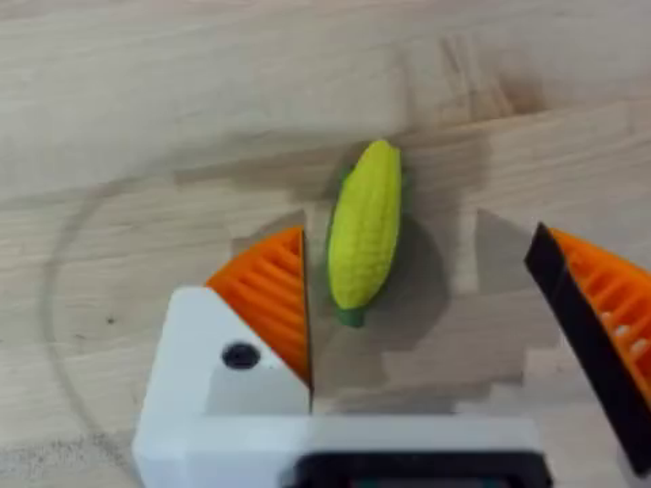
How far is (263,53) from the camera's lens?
194mm

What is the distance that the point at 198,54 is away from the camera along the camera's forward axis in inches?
7.49

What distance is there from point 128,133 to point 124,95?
0.014 meters

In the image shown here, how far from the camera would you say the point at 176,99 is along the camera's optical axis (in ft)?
0.626

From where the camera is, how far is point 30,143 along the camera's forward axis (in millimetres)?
186

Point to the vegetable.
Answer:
(365, 231)

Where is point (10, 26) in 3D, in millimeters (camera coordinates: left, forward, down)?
(114, 174, -79)

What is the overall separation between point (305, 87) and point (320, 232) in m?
0.058

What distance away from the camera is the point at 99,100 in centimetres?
18.6

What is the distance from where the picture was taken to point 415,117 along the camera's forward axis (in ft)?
0.677

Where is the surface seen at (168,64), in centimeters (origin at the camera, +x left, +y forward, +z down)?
(6.1, 18.8, -6.9)

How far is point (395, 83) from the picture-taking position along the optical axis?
20.3 centimetres

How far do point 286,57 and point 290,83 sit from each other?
0.41 inches

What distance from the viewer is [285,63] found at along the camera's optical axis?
0.644 ft
